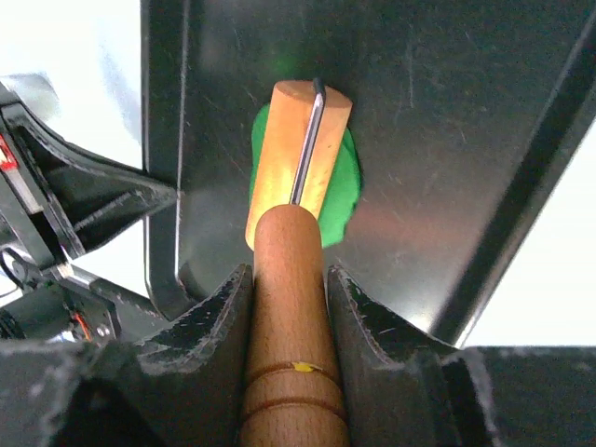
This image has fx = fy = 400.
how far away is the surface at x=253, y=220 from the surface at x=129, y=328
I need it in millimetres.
292 mm.
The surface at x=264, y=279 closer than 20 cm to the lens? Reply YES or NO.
YES.
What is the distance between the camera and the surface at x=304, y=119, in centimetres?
18.5 cm.
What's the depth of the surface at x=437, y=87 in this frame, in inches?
7.7 in.
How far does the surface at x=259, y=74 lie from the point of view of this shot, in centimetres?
24.2 cm.
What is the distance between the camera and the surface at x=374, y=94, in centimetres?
21.2 cm.
